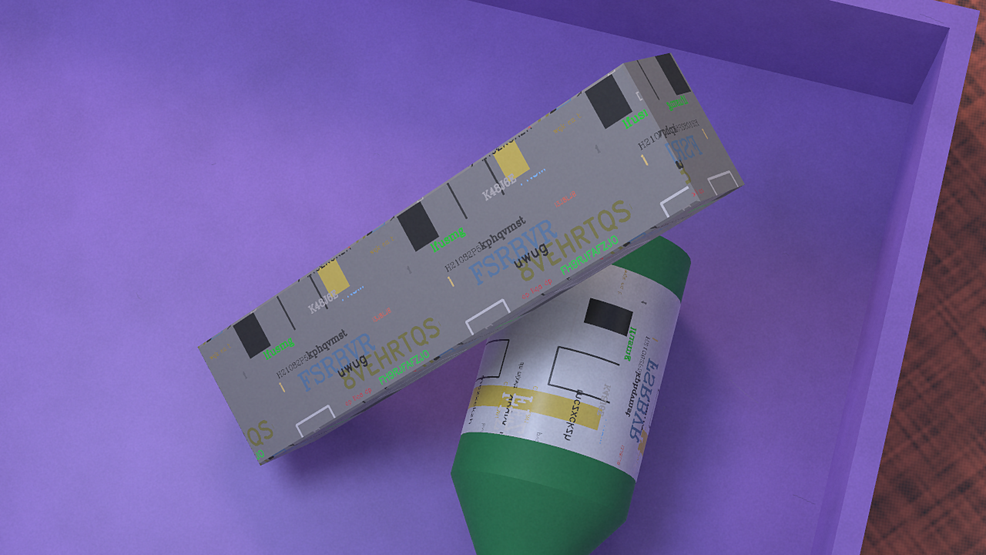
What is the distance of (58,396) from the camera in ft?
2.250

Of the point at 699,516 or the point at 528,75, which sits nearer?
the point at 699,516

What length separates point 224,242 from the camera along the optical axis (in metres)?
0.698

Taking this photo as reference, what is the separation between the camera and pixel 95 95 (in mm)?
715

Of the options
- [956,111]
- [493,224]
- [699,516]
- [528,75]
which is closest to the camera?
[493,224]

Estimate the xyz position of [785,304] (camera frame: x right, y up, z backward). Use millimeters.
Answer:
(102, -10, -684)

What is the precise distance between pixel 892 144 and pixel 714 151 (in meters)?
0.147

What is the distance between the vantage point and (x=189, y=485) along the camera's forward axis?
2.217ft

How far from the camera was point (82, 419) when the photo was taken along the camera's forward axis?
2.242ft

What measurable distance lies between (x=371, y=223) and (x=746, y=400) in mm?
146

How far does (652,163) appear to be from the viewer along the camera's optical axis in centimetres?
55.6

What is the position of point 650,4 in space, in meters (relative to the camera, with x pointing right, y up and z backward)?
(0.055, 0.095, -0.677)

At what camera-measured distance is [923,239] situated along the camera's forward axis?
0.614 m

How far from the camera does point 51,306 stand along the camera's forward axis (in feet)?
2.279

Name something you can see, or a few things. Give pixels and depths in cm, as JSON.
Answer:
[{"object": "box", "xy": [474, 256], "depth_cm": 59.2}]

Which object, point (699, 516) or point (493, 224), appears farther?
point (699, 516)

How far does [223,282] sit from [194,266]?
0.012m

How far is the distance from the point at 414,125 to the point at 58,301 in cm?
14.2
